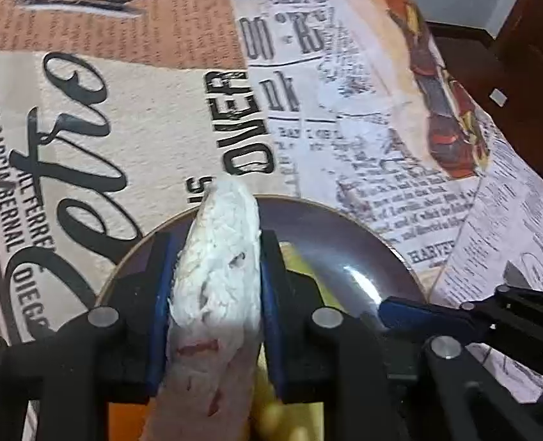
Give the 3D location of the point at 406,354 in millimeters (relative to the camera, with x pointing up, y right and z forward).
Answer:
(-29, 29, 77)

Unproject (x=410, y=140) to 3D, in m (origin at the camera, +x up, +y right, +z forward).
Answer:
(0.069, 0.130, 0.344)

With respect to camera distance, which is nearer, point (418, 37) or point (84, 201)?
point (84, 201)

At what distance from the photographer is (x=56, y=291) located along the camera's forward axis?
0.632ft

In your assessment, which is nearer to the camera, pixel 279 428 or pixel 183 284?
pixel 183 284

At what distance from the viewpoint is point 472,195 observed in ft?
1.039

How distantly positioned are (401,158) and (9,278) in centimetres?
31.5

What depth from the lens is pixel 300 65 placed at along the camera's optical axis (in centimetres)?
35.7

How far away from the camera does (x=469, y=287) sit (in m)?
0.270

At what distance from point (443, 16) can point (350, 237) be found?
6.245ft

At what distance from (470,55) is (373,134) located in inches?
72.58

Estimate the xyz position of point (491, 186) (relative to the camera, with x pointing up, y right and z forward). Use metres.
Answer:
(0.022, 0.208, 0.329)

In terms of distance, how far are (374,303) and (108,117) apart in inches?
9.12

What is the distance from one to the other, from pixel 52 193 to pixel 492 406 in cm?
25.1

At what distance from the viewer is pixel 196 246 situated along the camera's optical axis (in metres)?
0.098

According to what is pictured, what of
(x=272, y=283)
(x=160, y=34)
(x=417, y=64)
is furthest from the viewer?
(x=417, y=64)

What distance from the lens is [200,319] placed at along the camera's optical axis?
8.6 cm

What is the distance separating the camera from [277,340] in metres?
0.081

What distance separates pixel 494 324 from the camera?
16.6 centimetres

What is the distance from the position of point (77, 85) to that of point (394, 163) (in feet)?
0.901

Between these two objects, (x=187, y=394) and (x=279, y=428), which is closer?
(x=187, y=394)

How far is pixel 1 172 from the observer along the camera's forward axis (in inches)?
8.72

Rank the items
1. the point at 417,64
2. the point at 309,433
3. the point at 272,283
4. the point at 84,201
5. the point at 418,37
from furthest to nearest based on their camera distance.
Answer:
1. the point at 418,37
2. the point at 417,64
3. the point at 84,201
4. the point at 309,433
5. the point at 272,283
